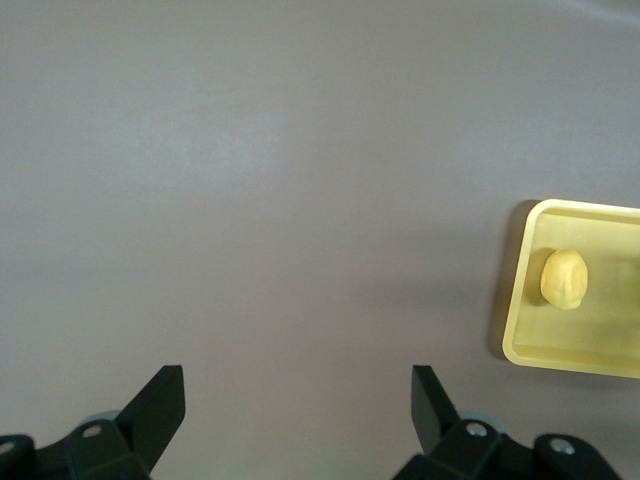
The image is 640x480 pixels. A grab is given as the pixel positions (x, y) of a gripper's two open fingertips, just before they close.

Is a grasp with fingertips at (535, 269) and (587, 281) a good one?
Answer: Yes

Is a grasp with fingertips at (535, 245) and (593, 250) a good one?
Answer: No

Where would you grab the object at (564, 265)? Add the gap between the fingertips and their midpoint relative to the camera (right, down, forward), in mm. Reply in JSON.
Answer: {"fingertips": [[535, 262], [591, 275]], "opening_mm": 89, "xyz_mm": [371, 38, 594]}

